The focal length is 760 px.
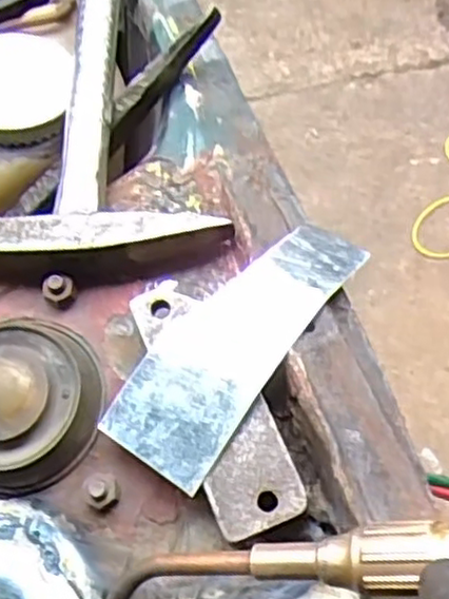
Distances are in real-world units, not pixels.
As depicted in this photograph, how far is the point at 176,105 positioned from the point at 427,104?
1327 millimetres

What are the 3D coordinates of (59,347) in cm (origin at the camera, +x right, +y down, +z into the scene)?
(-7.2, 2.1, 33.2)

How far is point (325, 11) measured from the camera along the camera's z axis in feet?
5.637

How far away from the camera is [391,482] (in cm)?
28.8

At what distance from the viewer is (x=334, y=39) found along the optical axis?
1671 mm

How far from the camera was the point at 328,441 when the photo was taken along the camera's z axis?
29.7 cm

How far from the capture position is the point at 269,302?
333mm

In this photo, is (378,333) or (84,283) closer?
(84,283)

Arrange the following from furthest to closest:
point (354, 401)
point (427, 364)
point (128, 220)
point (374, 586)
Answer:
point (427, 364) > point (128, 220) > point (354, 401) > point (374, 586)

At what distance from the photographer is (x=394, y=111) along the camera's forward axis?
5.291 ft

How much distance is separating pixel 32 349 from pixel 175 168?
0.383 ft

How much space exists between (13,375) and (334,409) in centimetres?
13.6

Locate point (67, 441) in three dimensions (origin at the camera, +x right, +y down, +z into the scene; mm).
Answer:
(-67, 61, 322)

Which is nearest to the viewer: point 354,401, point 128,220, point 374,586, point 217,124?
point 374,586

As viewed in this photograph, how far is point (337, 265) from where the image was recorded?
34.8 centimetres

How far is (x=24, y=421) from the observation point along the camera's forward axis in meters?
0.313

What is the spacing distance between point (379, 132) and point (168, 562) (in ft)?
4.664

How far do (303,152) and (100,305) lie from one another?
4.102ft

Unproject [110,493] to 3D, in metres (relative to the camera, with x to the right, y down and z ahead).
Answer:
(-0.048, 0.082, 0.317)

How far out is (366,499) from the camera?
0.283 meters

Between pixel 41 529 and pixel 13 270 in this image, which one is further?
pixel 13 270

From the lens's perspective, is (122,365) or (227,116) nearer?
(122,365)

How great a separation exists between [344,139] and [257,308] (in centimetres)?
131.3
